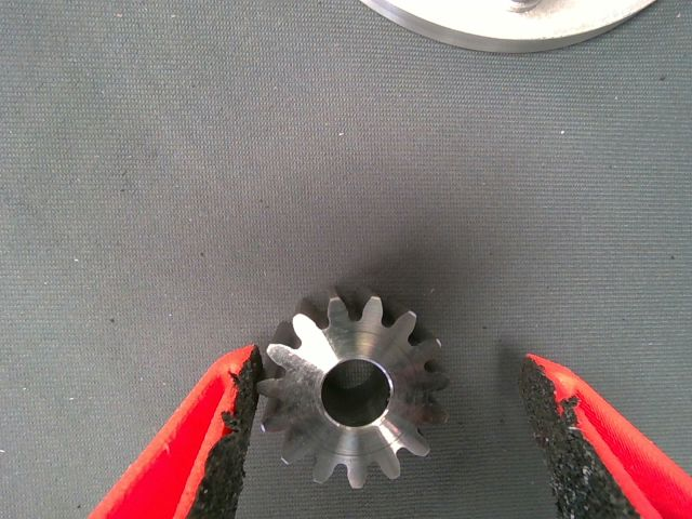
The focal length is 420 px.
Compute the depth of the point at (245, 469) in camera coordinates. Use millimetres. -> 110 mm, roughly.
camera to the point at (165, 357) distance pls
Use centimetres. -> Somewhere near 10.7 cm.
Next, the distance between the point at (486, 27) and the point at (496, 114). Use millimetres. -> I'd say 21 mm.
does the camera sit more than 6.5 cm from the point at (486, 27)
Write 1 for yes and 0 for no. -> 1
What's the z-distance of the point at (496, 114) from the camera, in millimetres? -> Maybe 112 mm.
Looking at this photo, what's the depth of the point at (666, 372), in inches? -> The depth is 4.8 in.
